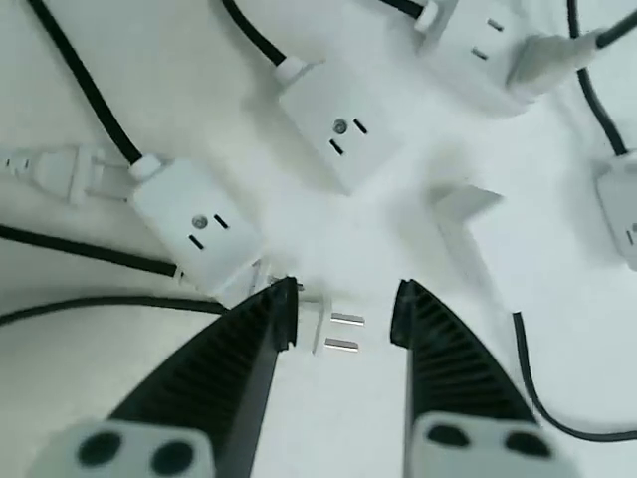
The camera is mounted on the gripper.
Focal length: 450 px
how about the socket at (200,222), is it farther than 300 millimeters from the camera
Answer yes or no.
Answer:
no
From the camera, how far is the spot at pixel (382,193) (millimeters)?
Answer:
about 194 millimeters
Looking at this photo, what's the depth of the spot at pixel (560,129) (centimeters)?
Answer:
about 19.7 centimeters
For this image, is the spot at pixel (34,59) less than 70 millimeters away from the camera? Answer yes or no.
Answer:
no
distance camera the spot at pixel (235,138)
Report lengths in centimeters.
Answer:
about 18.4 centimeters
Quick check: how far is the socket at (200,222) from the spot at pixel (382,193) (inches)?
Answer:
about 3.1 inches
